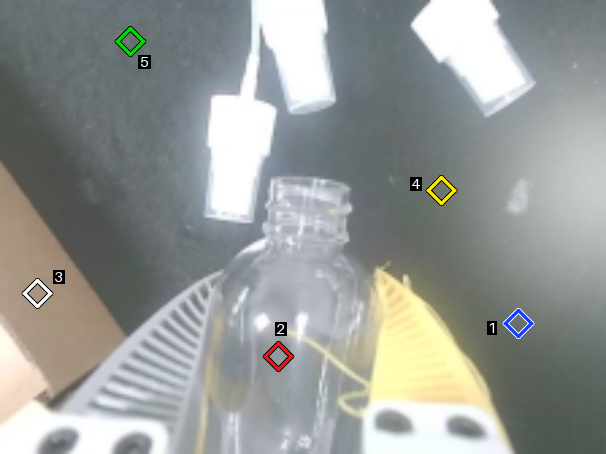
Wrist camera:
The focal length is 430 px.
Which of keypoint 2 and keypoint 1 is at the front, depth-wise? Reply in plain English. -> I'd say keypoint 2.
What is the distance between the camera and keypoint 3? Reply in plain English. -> Roughly 5.8 in.
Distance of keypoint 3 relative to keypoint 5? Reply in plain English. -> Close to 4.2 in.
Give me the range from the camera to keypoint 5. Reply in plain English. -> It's about 7.1 in away.
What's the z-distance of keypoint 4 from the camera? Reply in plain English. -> Keypoint 4 sits about 6.4 in away.
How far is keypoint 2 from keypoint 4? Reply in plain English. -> That's roughly 3.8 in.
